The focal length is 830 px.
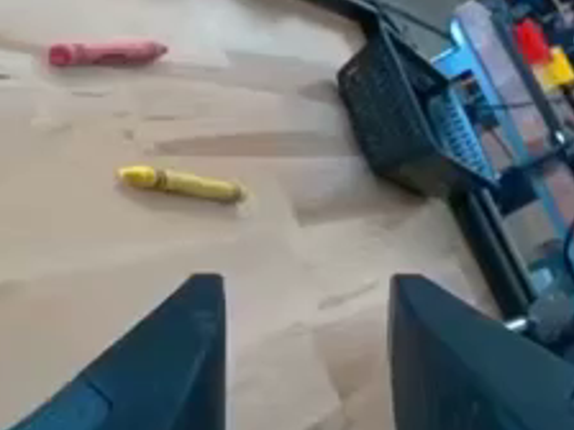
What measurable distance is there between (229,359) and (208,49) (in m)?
0.198

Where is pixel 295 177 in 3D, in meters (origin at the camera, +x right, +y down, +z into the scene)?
(0.004, -0.023, 0.494)

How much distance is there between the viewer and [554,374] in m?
0.078

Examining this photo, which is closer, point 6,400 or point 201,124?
point 6,400

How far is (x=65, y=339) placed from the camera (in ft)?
0.886

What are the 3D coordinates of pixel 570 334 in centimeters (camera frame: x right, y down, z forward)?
(25.2, 10.6, 76.4)

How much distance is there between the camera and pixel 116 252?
31.3cm

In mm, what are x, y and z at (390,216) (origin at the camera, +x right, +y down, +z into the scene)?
(75, 0, 614)

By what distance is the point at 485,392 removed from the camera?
2.96 inches

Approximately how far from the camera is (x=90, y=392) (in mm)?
71

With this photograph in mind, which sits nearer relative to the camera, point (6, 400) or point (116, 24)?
point (6, 400)

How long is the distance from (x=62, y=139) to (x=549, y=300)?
22.97 inches

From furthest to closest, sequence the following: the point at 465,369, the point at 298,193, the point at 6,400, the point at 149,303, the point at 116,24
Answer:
the point at 298,193, the point at 116,24, the point at 149,303, the point at 6,400, the point at 465,369

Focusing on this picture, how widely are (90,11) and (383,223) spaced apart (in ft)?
0.939

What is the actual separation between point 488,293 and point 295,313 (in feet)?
1.221

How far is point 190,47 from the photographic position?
0.450 meters

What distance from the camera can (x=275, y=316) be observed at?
0.398 meters

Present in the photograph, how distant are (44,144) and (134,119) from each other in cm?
6.9

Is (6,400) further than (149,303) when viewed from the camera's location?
No

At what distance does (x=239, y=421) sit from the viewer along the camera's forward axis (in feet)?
1.097

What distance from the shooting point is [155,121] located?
1.252 feet

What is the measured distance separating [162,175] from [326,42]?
0.354 metres

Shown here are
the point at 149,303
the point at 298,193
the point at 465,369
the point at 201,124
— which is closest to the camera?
the point at 465,369
